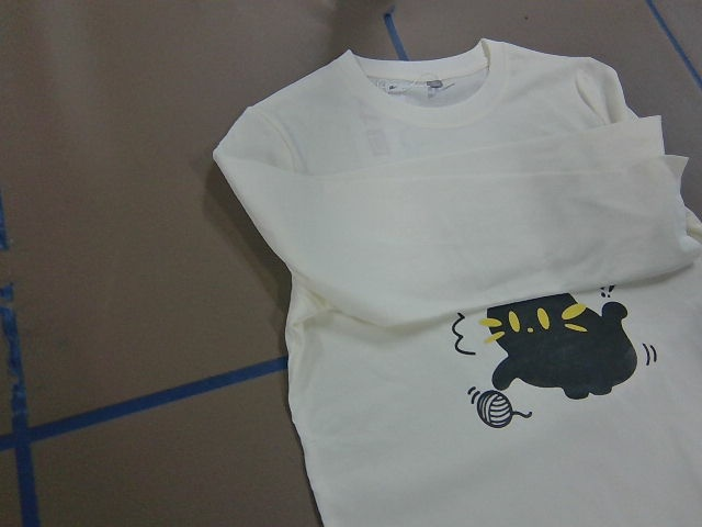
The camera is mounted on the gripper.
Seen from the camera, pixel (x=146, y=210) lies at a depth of four hundred twenty millimetres.
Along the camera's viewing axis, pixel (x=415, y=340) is four hundred twenty-seven millimetres out.
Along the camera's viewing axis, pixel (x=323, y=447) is three hundred eighty millimetres out.
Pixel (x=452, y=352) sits four hundred thirty-three millimetres from the camera.
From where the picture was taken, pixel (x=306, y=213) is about four hundred fifty-two millimetres away.
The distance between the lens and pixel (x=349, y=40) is five hundred forty-four millimetres.
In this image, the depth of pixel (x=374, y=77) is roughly five hundred thirty-one millimetres.
